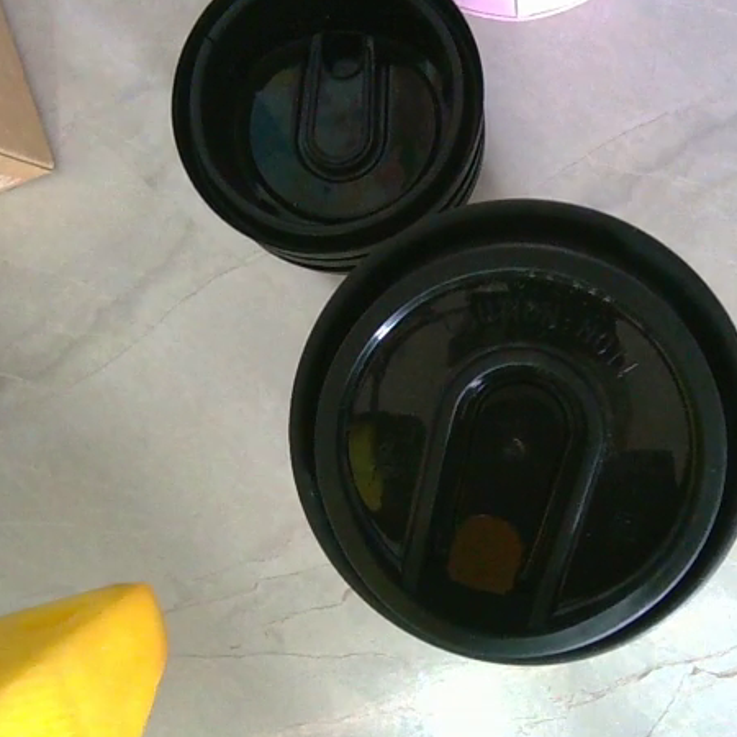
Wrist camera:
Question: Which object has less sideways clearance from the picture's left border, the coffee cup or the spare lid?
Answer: the spare lid

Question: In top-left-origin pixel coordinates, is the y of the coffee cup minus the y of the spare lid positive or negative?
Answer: positive

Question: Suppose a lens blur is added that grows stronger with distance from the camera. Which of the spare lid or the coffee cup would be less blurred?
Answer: the coffee cup

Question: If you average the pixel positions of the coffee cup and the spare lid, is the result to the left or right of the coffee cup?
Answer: left

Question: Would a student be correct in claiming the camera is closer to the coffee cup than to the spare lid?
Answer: yes

